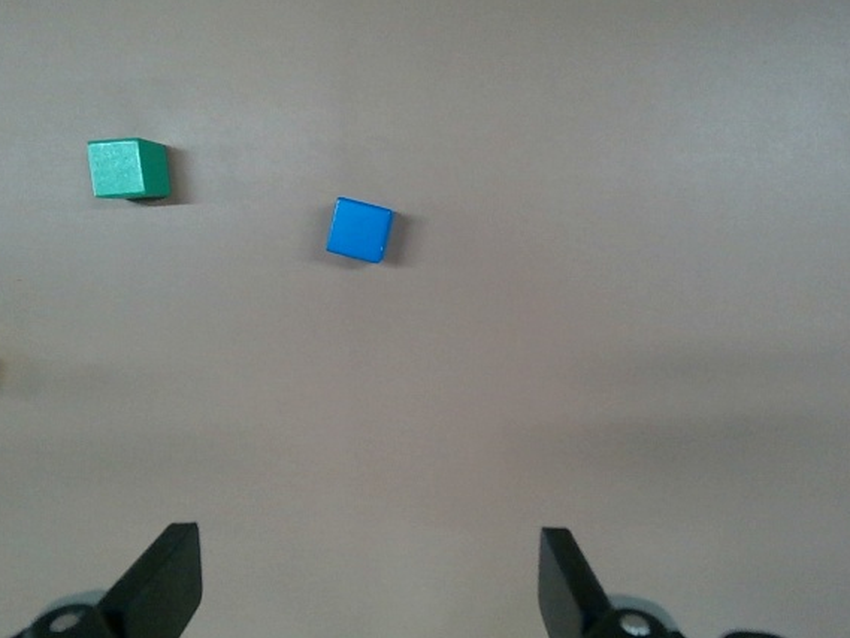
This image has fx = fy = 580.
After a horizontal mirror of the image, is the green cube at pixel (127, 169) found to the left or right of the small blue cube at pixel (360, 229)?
right
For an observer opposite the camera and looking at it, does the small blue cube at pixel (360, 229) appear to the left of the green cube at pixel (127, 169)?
yes
